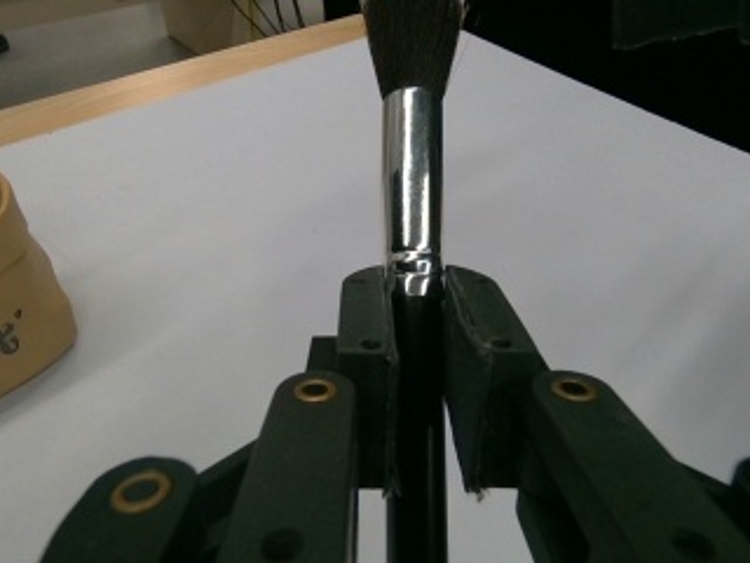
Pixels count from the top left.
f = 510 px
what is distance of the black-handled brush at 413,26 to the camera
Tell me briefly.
I'd estimate 0.094m.
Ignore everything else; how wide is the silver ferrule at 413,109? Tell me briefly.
Approximately 0.010m.
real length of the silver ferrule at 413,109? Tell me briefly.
Roughly 0.038m.
